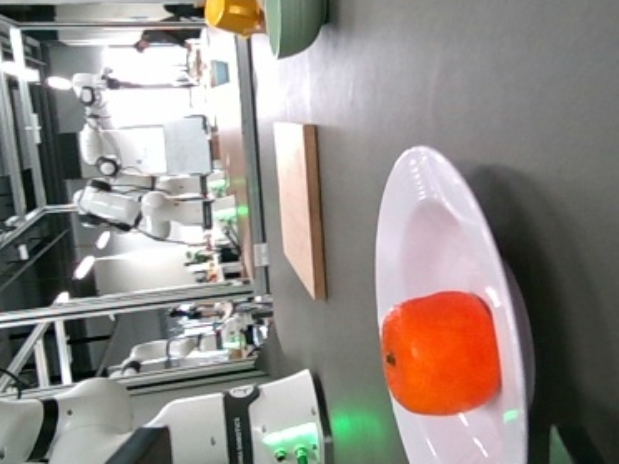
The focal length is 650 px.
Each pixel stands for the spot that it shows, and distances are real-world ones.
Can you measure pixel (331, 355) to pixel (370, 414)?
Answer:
My estimate is 204 mm.
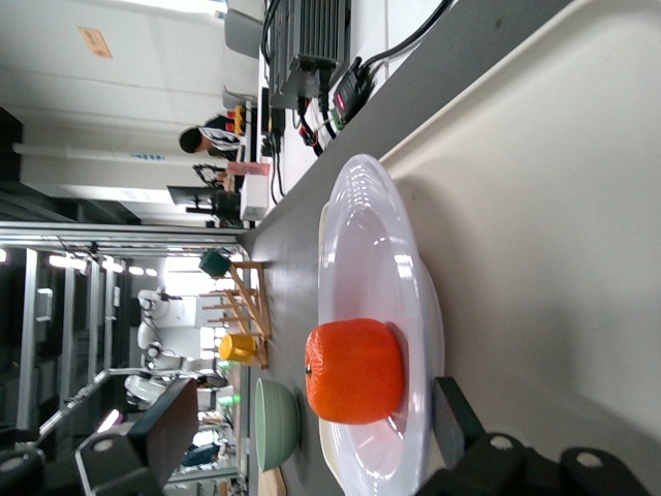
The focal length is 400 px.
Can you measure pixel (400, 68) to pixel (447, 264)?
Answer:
My estimate is 155 mm.
